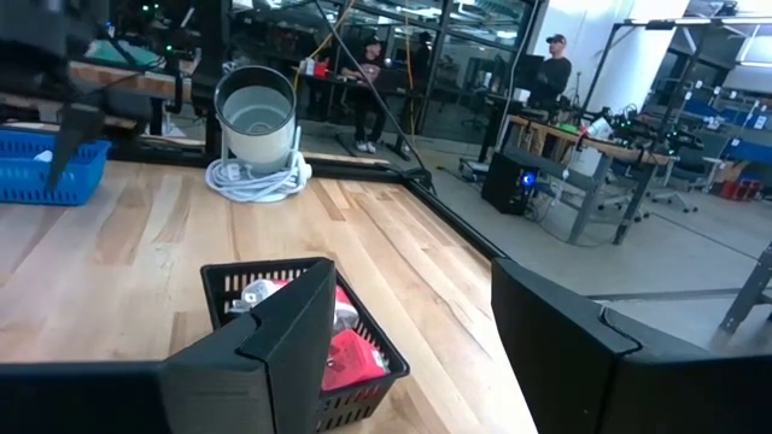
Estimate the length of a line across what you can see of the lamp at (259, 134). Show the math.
Actual size ≈ 20.1 cm
Edges: (256, 201), (264, 67)
Size in pixels = √((264 - 256)² + (201 - 67)²) = 134 px
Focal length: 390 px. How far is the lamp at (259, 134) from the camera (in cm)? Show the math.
Depth = focal length · actual size / size in pixels = 390 · 20.1 / 134 = 58.5 cm
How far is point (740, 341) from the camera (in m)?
2.109
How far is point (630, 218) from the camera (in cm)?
315.4
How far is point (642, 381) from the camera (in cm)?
5.2
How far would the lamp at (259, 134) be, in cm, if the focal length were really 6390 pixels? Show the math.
Depth = focal length · actual size / size in pixels = 6390 · 20.1 / 134 = 958.5 cm
